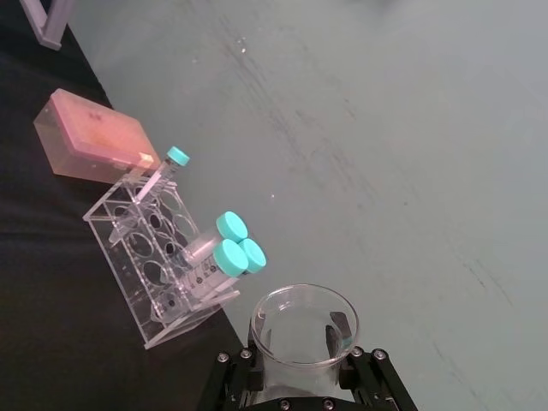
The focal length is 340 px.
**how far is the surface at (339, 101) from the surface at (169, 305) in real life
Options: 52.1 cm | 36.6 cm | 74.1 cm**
52.1 cm

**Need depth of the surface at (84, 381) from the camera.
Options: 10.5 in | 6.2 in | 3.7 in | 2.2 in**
10.5 in

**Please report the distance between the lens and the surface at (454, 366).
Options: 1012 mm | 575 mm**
575 mm

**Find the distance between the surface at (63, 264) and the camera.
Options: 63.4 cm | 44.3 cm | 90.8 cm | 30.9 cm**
30.9 cm

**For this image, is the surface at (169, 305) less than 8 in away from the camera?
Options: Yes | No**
No

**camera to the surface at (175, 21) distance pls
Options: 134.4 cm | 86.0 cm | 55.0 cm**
86.0 cm

